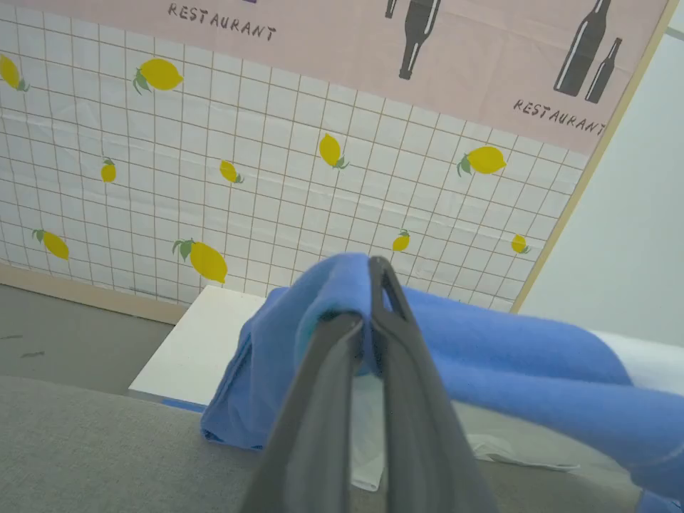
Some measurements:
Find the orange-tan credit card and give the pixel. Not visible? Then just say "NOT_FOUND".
NOT_FOUND

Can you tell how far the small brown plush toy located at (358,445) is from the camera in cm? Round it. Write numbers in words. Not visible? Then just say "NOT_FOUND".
NOT_FOUND

